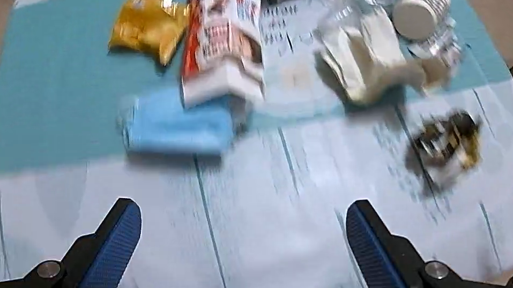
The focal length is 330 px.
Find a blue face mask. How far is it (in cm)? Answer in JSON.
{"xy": [156, 124], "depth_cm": 28.1}
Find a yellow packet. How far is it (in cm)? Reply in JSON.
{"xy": [150, 23], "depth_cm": 33.7}
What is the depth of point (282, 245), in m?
0.272
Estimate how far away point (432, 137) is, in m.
0.288
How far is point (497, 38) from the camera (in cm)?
135.3
